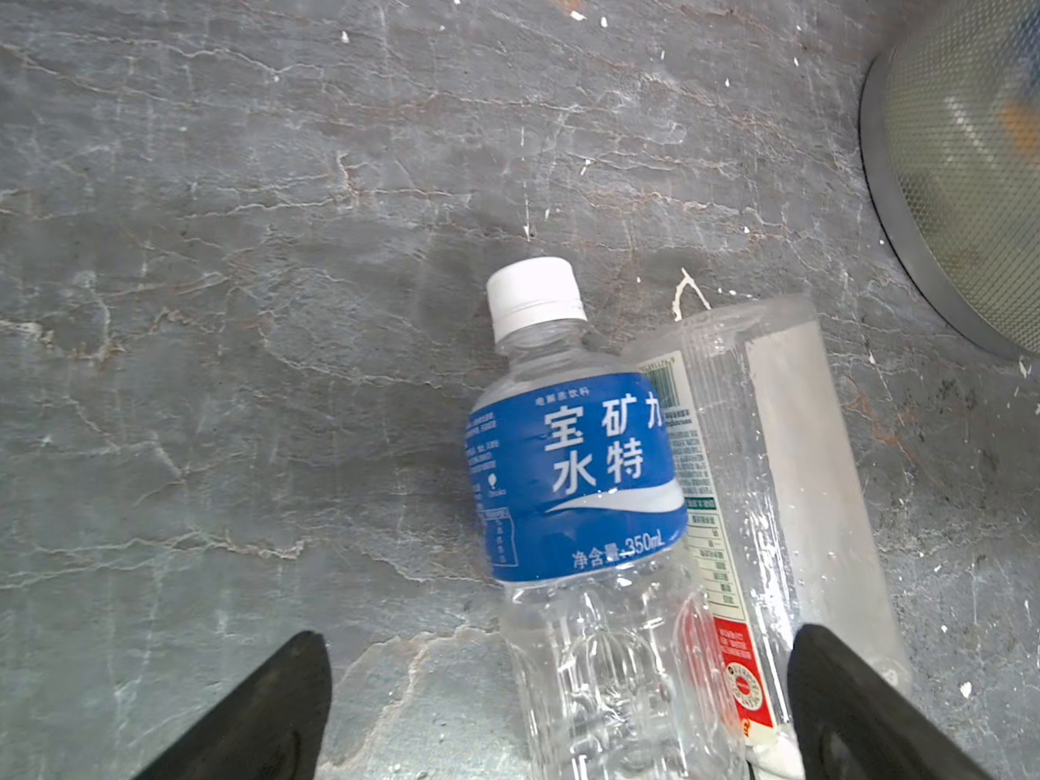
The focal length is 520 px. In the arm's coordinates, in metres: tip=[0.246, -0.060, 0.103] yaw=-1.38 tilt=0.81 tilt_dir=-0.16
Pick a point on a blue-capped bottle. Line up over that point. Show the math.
Blue-capped bottle: at (633, 726)
Going straight down, the gripper lands at: (464, 602)
Gap right in the image ≈ 0.035 m
Gap up in the image ≈ -0.024 m
Image right, in the arm's axes = (cos(yaw), sin(yaw)) = (cos(-1.38), sin(-1.38)) = (0.190, -0.982)
Image up, in the arm's axes = (-sin(yaw), cos(yaw)) = (0.982, 0.190)
Move = gap right * image right + gap up * image up = 0.035 * (0.190, -0.982) + (-0.024) * (0.982, 0.190) = (-0.017, -0.039) m
New position = tip + move = (0.246, -0.060) + (-0.017, -0.039) = (0.229, -0.099) m
Length of the move = sqrt((-0.017)^2 + (-0.039)^2) = 0.043 m
Lined up to begin with (within 0.02 m)? 0.043 >= 0.02, so no
